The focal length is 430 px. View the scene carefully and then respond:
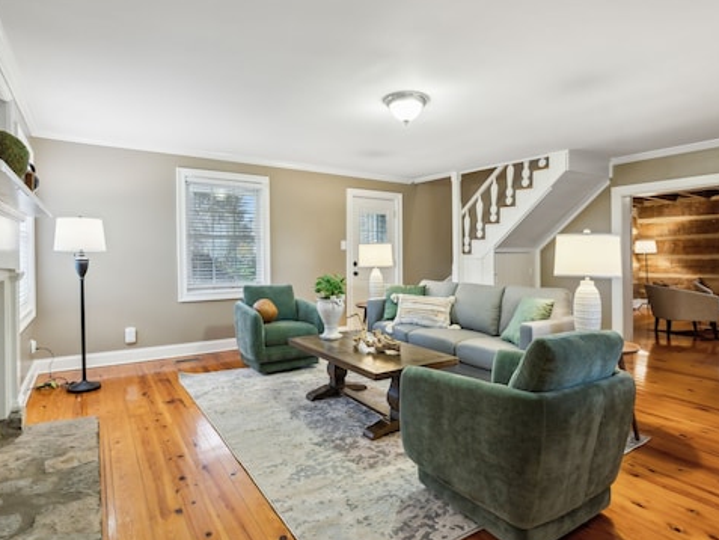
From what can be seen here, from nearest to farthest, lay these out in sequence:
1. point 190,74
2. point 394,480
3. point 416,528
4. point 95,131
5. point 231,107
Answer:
point 416,528, point 394,480, point 190,74, point 231,107, point 95,131

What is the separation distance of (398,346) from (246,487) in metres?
1.36

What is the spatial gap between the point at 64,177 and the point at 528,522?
4818 millimetres

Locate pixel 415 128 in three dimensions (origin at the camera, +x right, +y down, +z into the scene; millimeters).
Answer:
(535, -1340, 4141)

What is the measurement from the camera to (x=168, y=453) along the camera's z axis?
8.51ft

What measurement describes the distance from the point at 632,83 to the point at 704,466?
2.46m

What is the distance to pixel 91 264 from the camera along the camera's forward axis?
14.6ft

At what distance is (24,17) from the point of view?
225cm

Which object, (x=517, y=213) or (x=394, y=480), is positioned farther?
(x=517, y=213)

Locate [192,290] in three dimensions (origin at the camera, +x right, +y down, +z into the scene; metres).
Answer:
(-1.92, 0.24, 5.01)

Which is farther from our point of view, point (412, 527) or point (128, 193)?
point (128, 193)

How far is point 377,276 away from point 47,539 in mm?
3951

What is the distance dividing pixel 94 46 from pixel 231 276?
307 centimetres

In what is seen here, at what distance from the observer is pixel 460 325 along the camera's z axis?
4.21 m

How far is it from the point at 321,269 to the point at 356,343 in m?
2.72

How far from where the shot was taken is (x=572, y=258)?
9.17ft

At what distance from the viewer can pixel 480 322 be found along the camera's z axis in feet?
13.1

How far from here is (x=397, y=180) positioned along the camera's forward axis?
21.7ft

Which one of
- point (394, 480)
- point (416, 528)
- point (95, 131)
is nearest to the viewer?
point (416, 528)

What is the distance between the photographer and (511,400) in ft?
5.07

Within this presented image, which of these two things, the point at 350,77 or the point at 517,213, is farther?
the point at 517,213

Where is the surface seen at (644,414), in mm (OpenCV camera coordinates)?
(2116, 1069, 3168)

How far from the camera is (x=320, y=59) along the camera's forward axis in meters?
2.67
